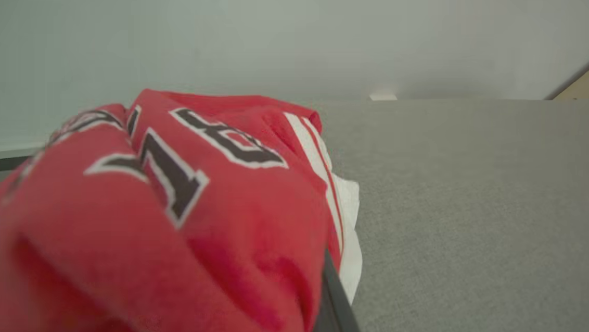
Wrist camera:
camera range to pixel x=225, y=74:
16.5 inches
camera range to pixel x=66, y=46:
13.2 inches
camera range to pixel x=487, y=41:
17.8 inches
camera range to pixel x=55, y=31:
12.5 inches
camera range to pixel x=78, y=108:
15.9 inches
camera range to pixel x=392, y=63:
18.4 inches
